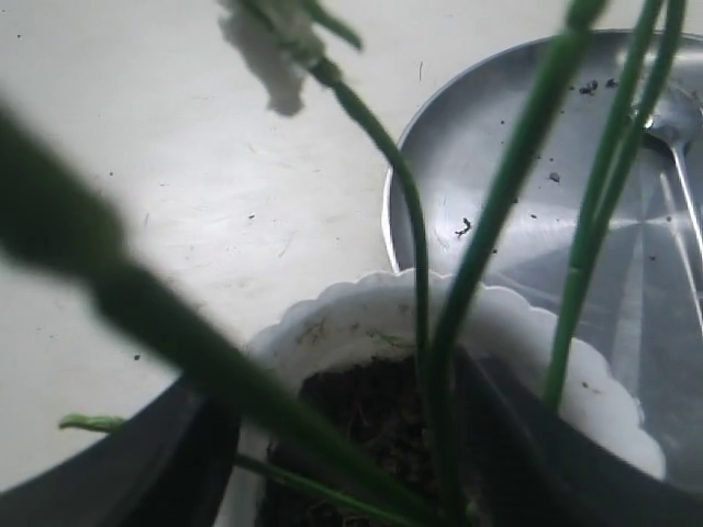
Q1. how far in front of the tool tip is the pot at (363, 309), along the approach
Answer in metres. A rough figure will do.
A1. I'd say 0.06 metres.

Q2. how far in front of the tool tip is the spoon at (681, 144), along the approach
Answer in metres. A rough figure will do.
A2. I'd say 0.19 metres.

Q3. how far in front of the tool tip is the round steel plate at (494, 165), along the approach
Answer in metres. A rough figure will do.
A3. I'd say 0.19 metres.

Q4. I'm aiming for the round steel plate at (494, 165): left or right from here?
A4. Right!

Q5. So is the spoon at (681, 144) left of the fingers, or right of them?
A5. Right!

